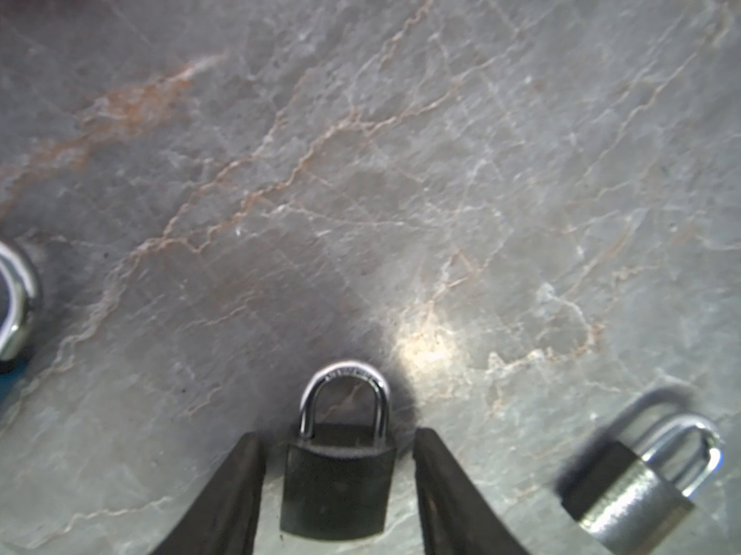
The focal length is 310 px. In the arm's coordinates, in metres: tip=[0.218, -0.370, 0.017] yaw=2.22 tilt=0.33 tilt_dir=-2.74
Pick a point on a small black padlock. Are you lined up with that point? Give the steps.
Small black padlock: pixel (337, 480)
Where the gripper would land: (330, 453)
Error right in the picture ≈ 0.001 m
Error up in the picture ≈ -0.001 m
Picture right, in the arm's axes = (cos(yaw), sin(yaw)) = (cos(2.22), sin(2.22)) = (-0.605, 0.797)
Picture up, in the arm's axes = (-sin(yaw), cos(yaw)) = (-0.797, -0.605)
Move = error right × picture right + error up × picture up = 0.001 × (-0.605, 0.797) + (-0.001) × (-0.797, -0.605) = (0.000, 0.001) m
Goal = tip + move = (0.218, -0.370) + (0.000, 0.001) = (0.218, -0.369) m
Length of the move = √(0.000² + 0.001²) = 0.001 m
Lined up (within 0.02 m)? 0.001 < 0.02, so yes
